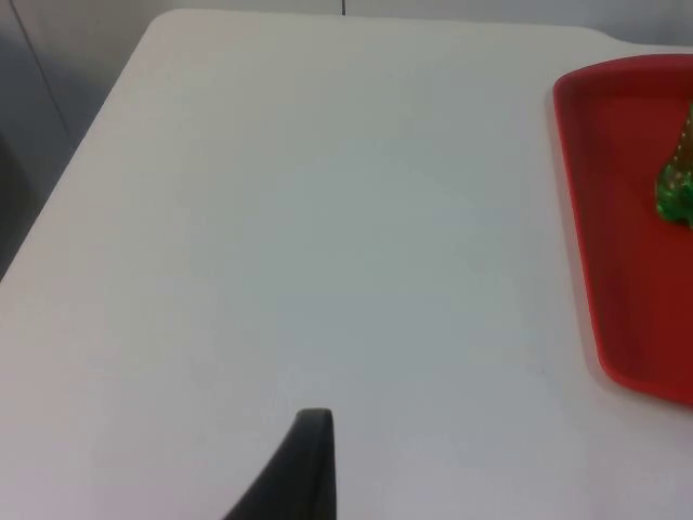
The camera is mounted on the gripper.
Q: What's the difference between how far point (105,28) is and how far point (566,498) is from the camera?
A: 40.1 cm
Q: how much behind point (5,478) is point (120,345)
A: 6.2 cm
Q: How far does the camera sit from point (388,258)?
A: 51.3 cm
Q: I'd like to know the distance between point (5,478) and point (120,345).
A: 10.7 cm
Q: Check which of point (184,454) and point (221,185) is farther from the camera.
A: Point (221,185)
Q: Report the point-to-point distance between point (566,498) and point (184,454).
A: 23.0 cm
